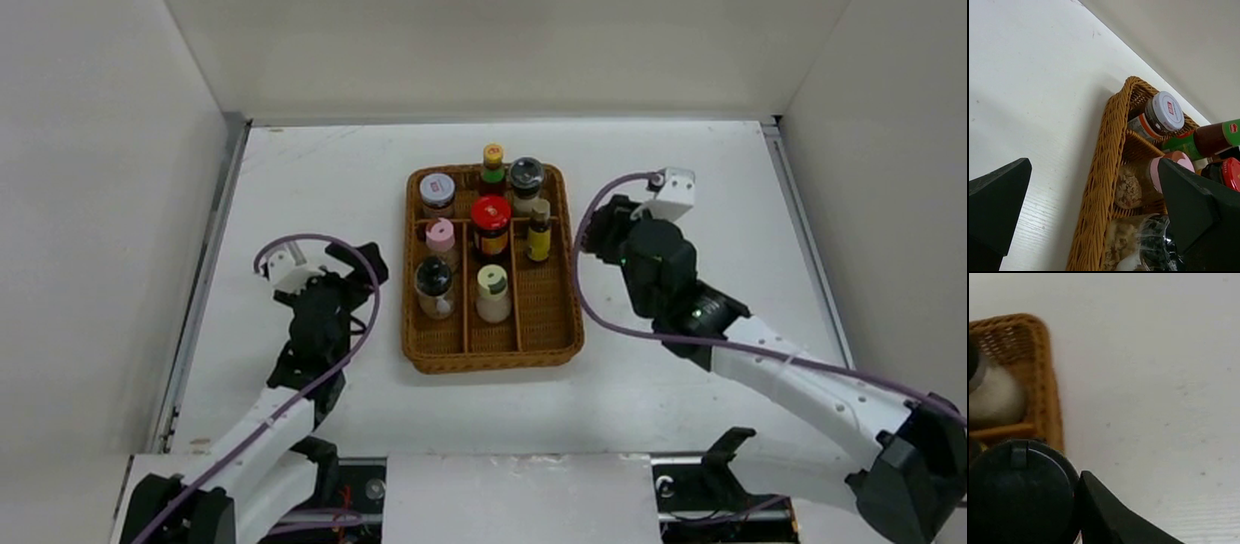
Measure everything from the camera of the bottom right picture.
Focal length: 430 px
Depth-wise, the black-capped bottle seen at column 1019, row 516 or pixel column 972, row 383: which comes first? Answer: black-capped bottle seen at column 1019, row 516
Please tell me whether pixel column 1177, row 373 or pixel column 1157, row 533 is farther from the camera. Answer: pixel column 1177, row 373
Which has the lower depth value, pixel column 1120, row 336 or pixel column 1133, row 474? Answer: pixel column 1133, row 474
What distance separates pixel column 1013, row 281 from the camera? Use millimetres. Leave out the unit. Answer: 526
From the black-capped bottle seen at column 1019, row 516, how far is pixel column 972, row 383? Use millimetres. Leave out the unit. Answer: 228
